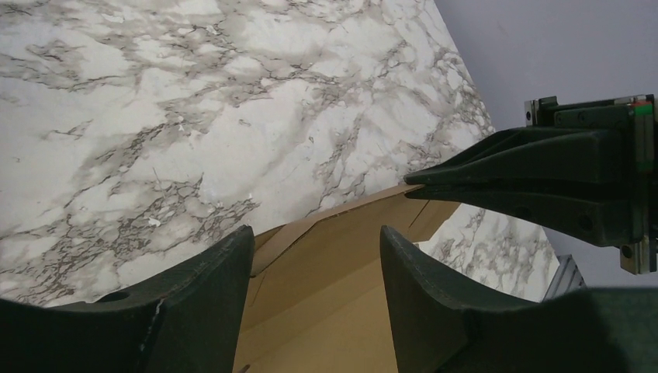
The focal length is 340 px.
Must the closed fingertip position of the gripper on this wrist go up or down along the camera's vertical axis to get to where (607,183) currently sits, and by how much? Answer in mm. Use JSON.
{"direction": "up", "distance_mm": 22}

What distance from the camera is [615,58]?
1.797 feet

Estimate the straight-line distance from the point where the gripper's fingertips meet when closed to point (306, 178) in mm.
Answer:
215

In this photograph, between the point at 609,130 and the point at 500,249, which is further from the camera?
the point at 500,249

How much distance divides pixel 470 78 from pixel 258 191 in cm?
54.5

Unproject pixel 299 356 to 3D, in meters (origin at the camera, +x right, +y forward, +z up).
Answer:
(-0.030, 0.301, -0.149)

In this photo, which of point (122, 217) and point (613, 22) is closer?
point (122, 217)

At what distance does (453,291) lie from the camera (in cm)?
7.7

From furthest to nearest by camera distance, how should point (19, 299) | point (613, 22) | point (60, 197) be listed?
point (613, 22) > point (60, 197) > point (19, 299)

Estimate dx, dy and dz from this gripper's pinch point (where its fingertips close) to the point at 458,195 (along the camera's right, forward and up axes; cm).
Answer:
(8.5, 5.9, 1.6)

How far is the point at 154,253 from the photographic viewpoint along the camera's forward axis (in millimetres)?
255

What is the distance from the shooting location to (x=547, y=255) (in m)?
0.67

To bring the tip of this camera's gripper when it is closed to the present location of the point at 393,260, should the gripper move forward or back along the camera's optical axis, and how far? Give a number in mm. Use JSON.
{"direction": "back", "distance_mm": 36}

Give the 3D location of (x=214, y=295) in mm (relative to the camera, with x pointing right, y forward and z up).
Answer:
(-34, 95, -30)

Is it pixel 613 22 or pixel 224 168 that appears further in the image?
pixel 613 22

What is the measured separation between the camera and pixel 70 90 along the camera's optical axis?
252mm

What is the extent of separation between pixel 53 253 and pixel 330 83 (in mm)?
325

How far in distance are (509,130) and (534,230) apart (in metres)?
0.53

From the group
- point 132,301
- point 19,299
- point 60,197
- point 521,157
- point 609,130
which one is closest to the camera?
point 132,301

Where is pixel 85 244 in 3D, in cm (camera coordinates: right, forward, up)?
(-17.2, 23.2, -3.8)

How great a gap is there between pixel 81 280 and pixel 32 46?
0.576 ft

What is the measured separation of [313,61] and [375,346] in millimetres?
337

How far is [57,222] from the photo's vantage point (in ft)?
0.74

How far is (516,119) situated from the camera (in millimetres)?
678

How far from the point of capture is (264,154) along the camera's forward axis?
338 millimetres

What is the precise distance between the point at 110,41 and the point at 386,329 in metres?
0.38

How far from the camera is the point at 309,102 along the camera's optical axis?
1.295 feet
